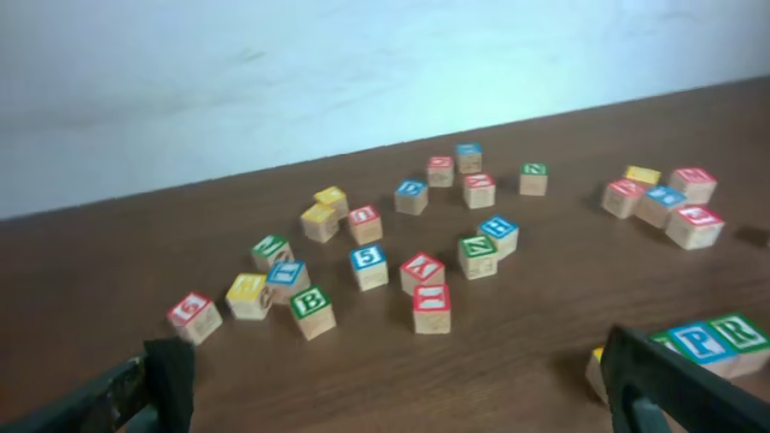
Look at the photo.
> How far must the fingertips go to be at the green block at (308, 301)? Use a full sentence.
The gap between the jaw tips and the green block at (308, 301) is about 26.4 cm.
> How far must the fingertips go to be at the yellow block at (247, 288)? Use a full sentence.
The gap between the jaw tips and the yellow block at (247, 288) is about 30.6 cm.
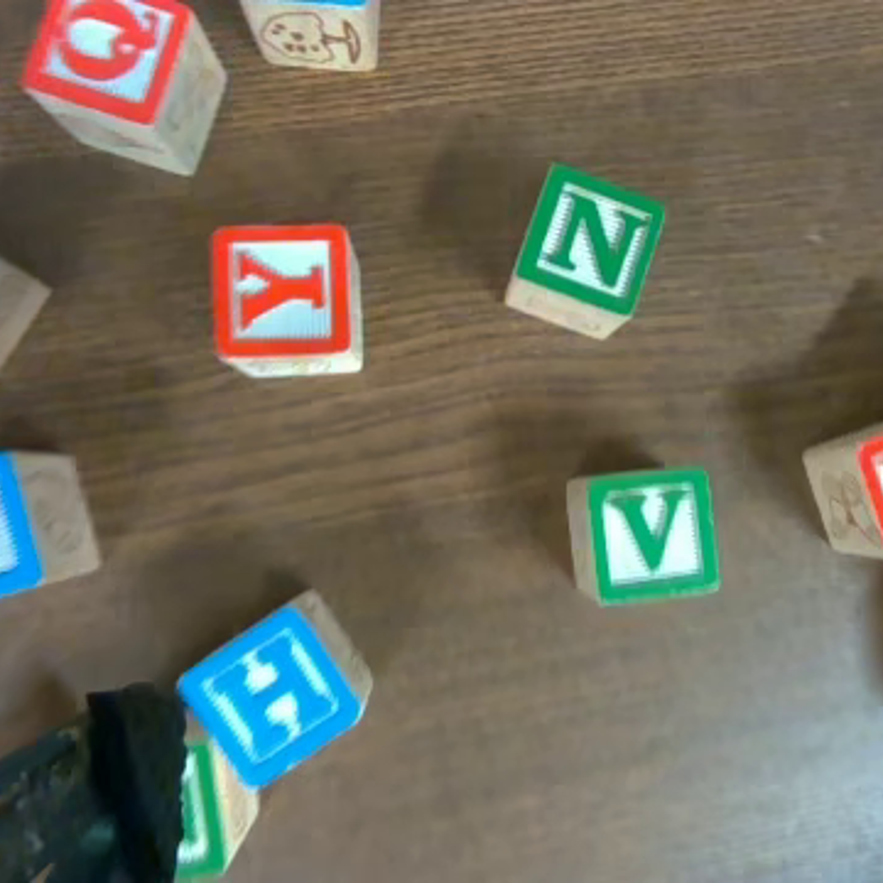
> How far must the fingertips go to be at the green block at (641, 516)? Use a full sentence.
The gap between the jaw tips and the green block at (641, 516) is about 9.8 cm.
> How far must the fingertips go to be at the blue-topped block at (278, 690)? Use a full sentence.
The gap between the jaw tips and the blue-topped block at (278, 690) is about 10.2 cm.
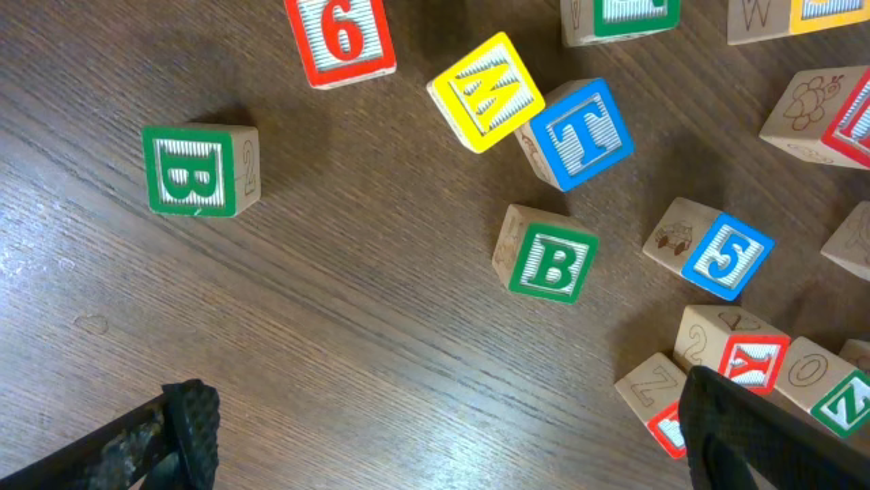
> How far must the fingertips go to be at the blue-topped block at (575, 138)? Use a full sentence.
The gap between the jaw tips and the blue-topped block at (575, 138) is about 10.9 cm.
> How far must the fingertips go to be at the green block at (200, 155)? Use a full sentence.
The gap between the jaw tips and the green block at (200, 155) is about 11.6 cm.
